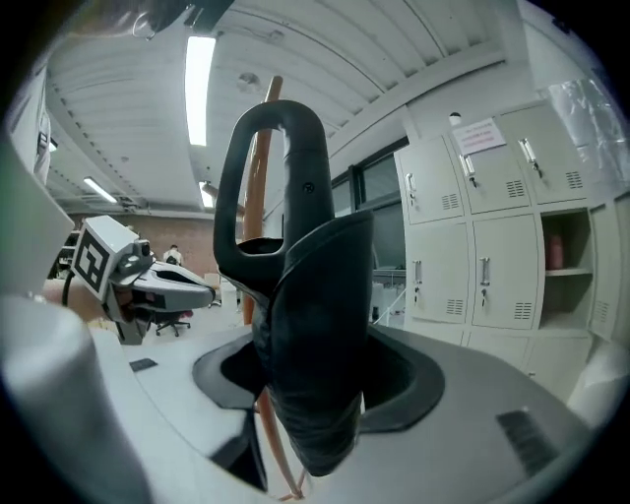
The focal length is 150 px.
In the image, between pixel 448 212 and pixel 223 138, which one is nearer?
pixel 448 212

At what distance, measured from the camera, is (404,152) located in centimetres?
66.8

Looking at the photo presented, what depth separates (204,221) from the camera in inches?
145.79

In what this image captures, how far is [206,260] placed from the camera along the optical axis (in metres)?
3.687

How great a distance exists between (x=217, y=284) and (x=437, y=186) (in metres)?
4.879

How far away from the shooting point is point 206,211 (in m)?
3.654

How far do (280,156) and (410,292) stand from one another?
8.186ft

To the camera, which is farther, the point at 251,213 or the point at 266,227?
the point at 266,227

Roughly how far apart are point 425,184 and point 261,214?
75.9cm

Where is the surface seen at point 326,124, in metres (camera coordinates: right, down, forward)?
(0.116, -1.577, 1.534)

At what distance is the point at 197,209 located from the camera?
3.535m

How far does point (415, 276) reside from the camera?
2.053 ft

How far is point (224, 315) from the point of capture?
3.075m

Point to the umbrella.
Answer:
(307,325)

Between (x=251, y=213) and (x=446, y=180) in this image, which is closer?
(x=251, y=213)

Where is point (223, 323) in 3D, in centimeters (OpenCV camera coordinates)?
(-196.5, 156.0, 263.1)

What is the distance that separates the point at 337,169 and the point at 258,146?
7.148 ft

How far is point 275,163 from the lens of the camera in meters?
2.296
